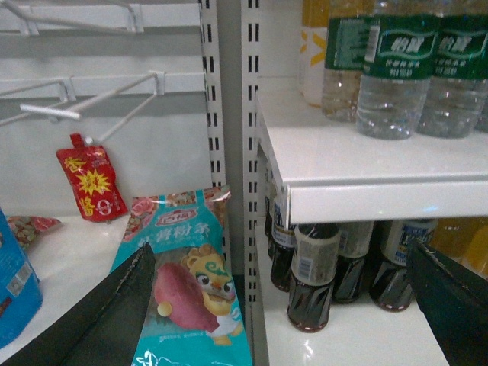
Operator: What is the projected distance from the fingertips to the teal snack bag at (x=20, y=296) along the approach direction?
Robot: Still 197 millimetres.
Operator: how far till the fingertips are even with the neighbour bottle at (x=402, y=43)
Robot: Approx. 234 millimetres.
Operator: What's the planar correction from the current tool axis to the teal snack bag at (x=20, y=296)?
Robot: Go 303 millimetres to the left and 246 millimetres down.
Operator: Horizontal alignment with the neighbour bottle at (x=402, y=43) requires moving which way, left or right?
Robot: For the neighbour bottle at (x=402, y=43), it's right.
